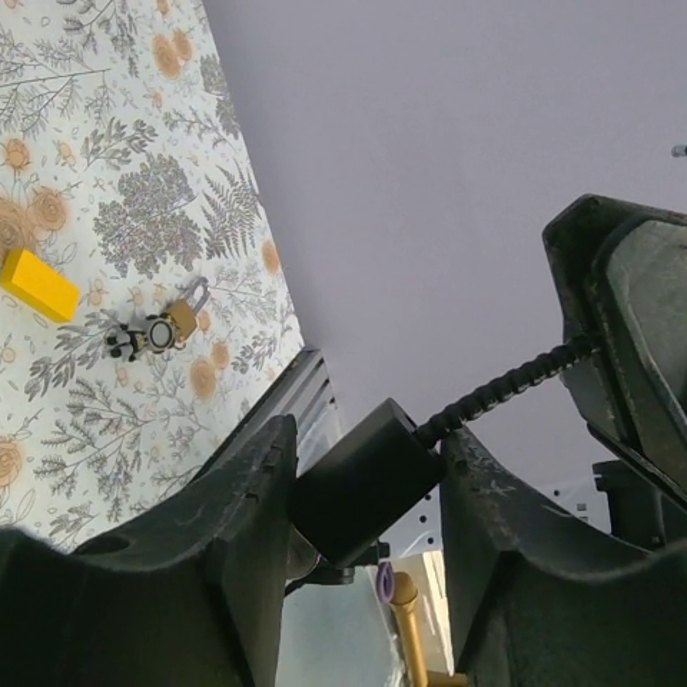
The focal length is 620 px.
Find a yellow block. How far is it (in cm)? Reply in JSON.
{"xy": [30, 279], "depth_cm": 38.1}
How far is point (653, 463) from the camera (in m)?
0.150
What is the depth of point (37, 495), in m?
0.379
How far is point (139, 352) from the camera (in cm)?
48.1
